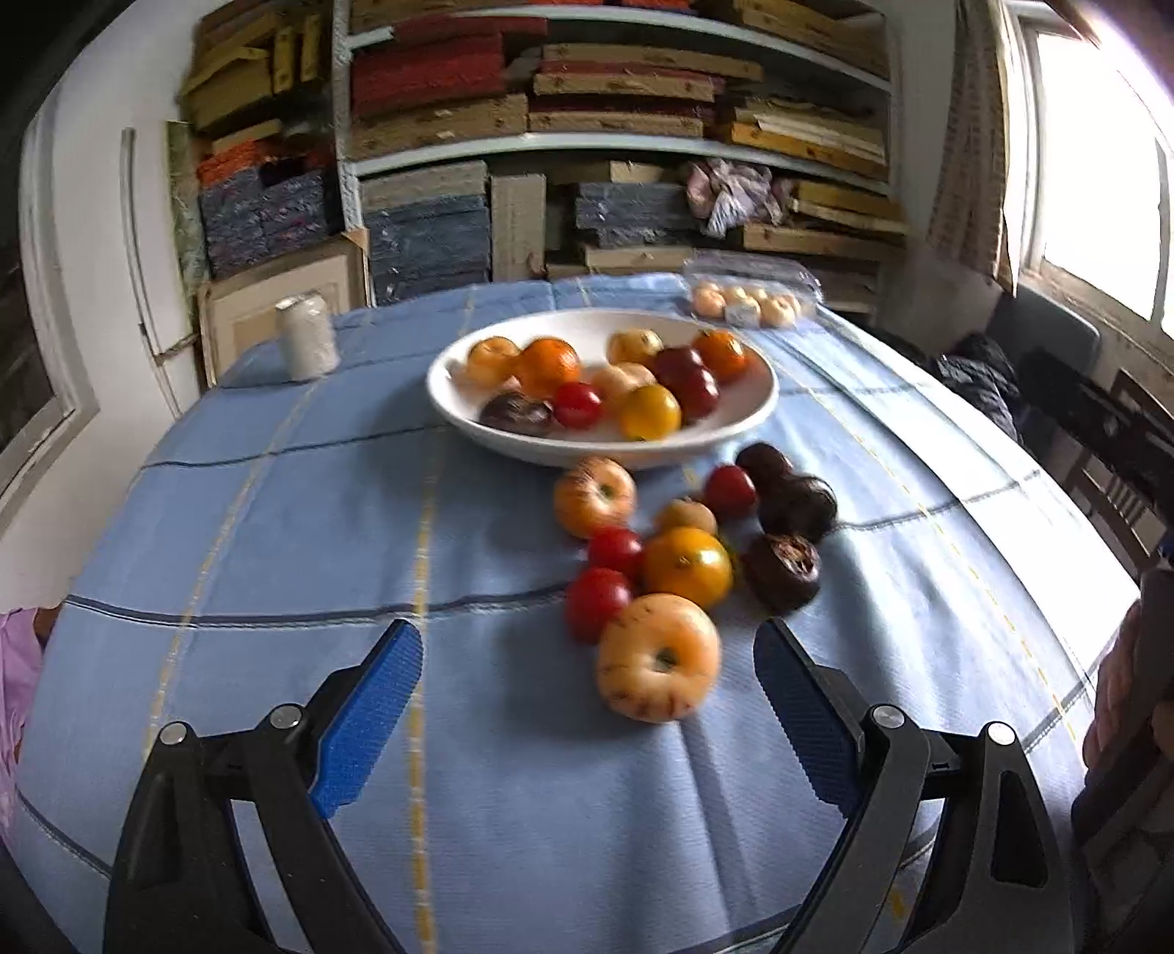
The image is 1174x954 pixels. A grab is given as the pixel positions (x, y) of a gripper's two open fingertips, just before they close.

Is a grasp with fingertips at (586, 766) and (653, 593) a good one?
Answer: No

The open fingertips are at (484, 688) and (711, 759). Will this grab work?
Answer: No

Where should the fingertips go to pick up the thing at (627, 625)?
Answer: [[543, 600], [737, 647]]

